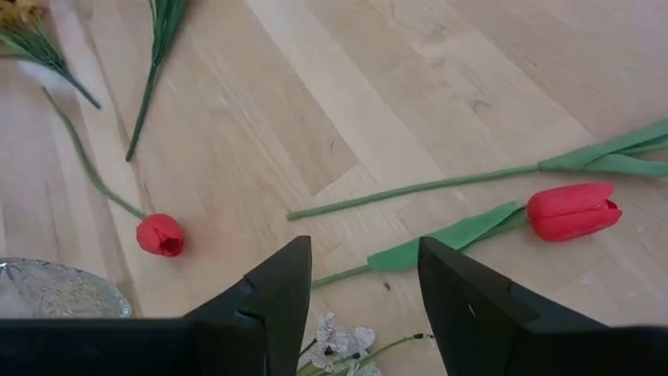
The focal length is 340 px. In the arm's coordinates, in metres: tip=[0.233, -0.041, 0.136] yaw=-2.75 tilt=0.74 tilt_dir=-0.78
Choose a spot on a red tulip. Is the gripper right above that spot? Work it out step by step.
Red tulip: at (571, 210)
Going straight down, the gripper lands at: (417, 275)
Offset right in the picture ≈ 0.095 m
Offset up in the picture ≈ 0.033 m
Picture right, in the arm's axes = (cos(yaw), sin(yaw)) = (cos(-2.75), sin(-2.75)) = (-0.924, -0.382)
Picture up, in the arm's axes = (-sin(yaw), cos(yaw)) = (0.382, -0.924)
Move = offset right × picture right + offset up × picture up = 0.095 × (-0.924, -0.382) + 0.033 × (0.382, -0.924) = (-0.075, -0.067) m
Target = tip + move = (0.233, -0.041) + (-0.075, -0.067) = (0.158, -0.108) m
Distance to move = √((-0.075)² + (-0.067)²) = 0.101 m
Lined up (within 0.02 m)? 0.101 ≥ 0.02, so no
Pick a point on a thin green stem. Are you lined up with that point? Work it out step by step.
Thin green stem: at (374, 197)
Going straight down, the gripper lands at: (417, 275)
Offset right in the picture ≈ -0.030 m
Offset up in the picture ≈ 0.059 m
Picture right, in the arm's axes = (cos(yaw), sin(yaw)) = (cos(-2.75), sin(-2.75)) = (-0.924, -0.382)
Picture up, in the arm's axes = (-sin(yaw), cos(yaw)) = (0.382, -0.924)
Move = offset right × picture right + offset up × picture up = -0.030 × (-0.924, -0.382) + 0.059 × (0.382, -0.924) = (0.050, -0.043) m
Target = tip + move = (0.233, -0.041) + (0.050, -0.043) = (0.283, -0.084) m
Distance to move = √(0.050² + (-0.043)²) = 0.066 m
Lined up (within 0.02 m)? 0.066 ≥ 0.02, so no
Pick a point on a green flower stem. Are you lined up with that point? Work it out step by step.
Green flower stem: at (94, 178)
Going straight down, the gripper lands at: (417, 275)
Offset right in the picture ≈ -0.335 m
Offset up in the picture ≈ 0.105 m
Picture right, in the arm's axes = (cos(yaw), sin(yaw)) = (cos(-2.75), sin(-2.75)) = (-0.924, -0.382)
Picture up, in the arm's axes = (-sin(yaw), cos(yaw)) = (0.382, -0.924)
Move = offset right × picture right + offset up × picture up = -0.335 × (-0.924, -0.382) + 0.105 × (0.382, -0.924) = (0.350, 0.031) m
Target = tip + move = (0.233, -0.041) + (0.350, 0.031) = (0.583, -0.010) m
Distance to move = √(0.350² + 0.031²) = 0.351 m
Lined up (within 0.02 m)? 0.351 ≥ 0.02, so no
